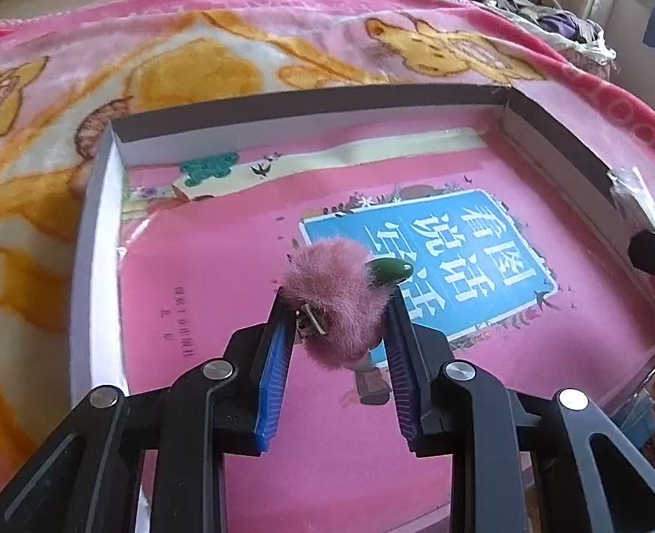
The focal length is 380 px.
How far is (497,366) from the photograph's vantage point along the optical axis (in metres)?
0.15

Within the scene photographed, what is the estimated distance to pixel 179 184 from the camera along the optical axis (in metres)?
0.20

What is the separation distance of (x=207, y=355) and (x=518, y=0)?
1.68 m

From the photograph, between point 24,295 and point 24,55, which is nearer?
point 24,295

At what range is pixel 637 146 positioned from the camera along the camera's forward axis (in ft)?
0.99

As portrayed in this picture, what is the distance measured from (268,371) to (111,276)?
11.1cm

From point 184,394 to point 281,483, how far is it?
0.07 m

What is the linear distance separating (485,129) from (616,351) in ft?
0.66

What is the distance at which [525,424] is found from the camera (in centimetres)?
6.9

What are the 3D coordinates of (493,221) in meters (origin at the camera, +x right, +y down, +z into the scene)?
(0.098, -0.025, 0.208)

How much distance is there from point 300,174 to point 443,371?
0.16 metres

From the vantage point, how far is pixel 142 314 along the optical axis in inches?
6.09

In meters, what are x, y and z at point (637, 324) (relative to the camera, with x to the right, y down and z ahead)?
(0.184, 0.044, 0.171)

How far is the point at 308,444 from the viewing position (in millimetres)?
132

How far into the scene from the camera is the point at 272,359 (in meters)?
0.09

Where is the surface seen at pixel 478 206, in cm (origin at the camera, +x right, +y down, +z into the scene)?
(9.1, -3.4, 21.4)

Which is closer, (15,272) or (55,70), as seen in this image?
(15,272)

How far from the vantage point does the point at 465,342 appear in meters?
0.16

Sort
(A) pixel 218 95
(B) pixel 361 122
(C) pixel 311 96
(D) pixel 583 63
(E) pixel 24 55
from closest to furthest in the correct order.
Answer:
(C) pixel 311 96 < (B) pixel 361 122 < (A) pixel 218 95 < (E) pixel 24 55 < (D) pixel 583 63

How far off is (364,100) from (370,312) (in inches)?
6.89

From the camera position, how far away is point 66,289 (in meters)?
0.16

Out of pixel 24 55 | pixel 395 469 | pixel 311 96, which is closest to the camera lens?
pixel 395 469

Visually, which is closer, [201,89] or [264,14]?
[201,89]
